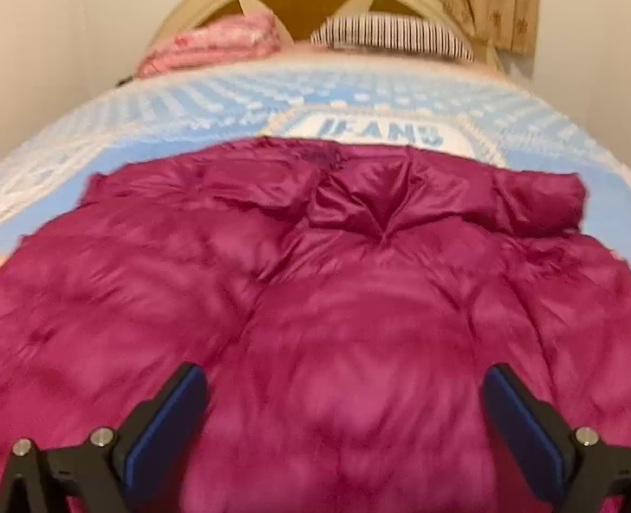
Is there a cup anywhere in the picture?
No, there is no cup in the picture.

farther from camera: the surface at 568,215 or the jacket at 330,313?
surface at 568,215

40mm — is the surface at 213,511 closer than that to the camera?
No.

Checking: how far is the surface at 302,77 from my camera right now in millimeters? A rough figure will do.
691

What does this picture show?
A puffy magenta garment lies spread on a bed with a blue and white patterned cover, with a striped pillow and folded pink fabric near the headboard and two gripper fingers with blue pads in the foreground.

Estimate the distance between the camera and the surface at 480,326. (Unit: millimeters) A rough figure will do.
125

